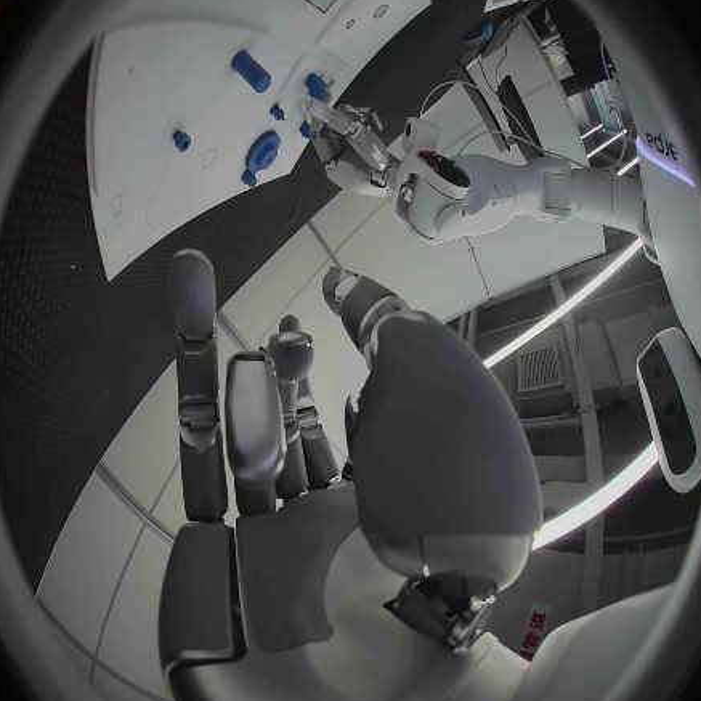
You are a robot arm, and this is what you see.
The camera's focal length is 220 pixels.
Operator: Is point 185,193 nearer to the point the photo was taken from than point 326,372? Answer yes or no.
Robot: Yes
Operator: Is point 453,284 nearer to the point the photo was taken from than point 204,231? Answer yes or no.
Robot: No
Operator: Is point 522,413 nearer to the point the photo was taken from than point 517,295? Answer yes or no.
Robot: Yes
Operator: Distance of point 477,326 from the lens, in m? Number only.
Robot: 3.34
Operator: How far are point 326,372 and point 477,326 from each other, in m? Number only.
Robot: 2.98
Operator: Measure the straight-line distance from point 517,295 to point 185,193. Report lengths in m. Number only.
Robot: 3.82
